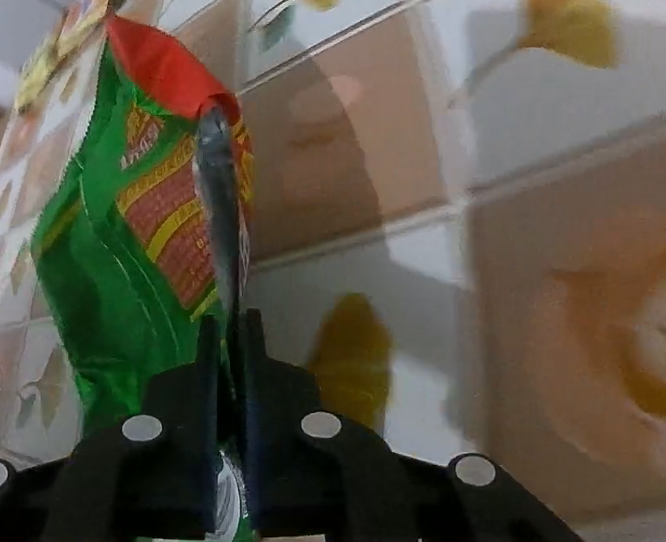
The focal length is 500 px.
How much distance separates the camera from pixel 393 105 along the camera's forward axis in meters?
0.177

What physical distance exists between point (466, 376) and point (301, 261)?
7.6 centimetres

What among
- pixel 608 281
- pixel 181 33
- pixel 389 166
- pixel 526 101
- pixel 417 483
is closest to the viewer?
pixel 417 483

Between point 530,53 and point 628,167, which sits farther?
point 530,53

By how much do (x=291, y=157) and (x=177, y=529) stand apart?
160 millimetres

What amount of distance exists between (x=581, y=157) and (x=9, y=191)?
0.502 meters

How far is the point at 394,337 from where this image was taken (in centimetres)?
15.1

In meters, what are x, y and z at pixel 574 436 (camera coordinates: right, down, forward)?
(0.062, 0.042, 0.111)

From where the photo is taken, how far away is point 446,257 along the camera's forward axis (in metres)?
0.149

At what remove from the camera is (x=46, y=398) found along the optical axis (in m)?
0.259

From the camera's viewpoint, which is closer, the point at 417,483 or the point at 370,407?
the point at 417,483

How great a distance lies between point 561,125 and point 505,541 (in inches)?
4.65

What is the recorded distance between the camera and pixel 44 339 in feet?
0.928

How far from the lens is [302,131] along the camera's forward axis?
0.202m

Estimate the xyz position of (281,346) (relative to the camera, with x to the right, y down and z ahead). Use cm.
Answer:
(-1.8, 2.7, 17.4)

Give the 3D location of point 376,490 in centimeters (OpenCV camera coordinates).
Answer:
(0.8, 3.2, 6.8)

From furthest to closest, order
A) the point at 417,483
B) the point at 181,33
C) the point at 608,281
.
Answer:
the point at 181,33, the point at 608,281, the point at 417,483

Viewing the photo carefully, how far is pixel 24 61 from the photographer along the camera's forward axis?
101.3cm

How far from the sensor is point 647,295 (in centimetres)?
11.0

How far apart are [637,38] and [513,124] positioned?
0.053 metres

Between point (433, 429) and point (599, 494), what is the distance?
51 mm

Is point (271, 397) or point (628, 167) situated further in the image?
point (628, 167)

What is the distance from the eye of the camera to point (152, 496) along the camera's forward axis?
67mm
